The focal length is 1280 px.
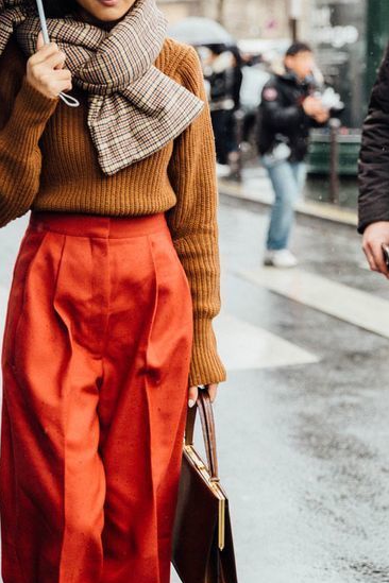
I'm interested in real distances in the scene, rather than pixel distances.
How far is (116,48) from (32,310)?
0.61 m

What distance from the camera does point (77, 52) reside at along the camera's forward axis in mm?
2813

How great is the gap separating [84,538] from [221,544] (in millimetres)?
320

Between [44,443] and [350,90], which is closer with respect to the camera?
[44,443]

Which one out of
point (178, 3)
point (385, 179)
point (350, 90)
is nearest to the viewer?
point (385, 179)

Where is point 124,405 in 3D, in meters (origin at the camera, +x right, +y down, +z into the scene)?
(-0.16, 0.26, 2.94)

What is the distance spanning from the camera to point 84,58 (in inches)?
111

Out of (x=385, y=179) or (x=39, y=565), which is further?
(x=385, y=179)

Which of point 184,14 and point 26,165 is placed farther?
point 184,14

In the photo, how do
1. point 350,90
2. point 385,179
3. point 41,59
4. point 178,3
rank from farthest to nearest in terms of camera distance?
point 178,3
point 350,90
point 385,179
point 41,59

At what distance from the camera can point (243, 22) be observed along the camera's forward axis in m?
63.0

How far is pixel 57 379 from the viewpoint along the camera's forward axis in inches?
113

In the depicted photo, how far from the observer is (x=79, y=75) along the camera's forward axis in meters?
2.82

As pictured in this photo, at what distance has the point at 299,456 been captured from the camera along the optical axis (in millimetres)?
5862

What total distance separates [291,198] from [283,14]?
5288 centimetres

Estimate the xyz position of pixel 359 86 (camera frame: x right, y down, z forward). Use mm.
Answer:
(2229, -2766, 17402)

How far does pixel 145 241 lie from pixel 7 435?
1.81 ft

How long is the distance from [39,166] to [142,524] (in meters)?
0.86

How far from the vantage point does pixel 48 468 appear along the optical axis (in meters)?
2.86

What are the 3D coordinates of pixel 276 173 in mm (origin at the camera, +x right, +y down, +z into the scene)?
(710, -1016, 11097)

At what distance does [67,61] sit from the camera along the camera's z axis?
281cm

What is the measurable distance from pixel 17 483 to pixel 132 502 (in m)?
0.27

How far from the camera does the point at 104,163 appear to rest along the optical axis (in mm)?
2831
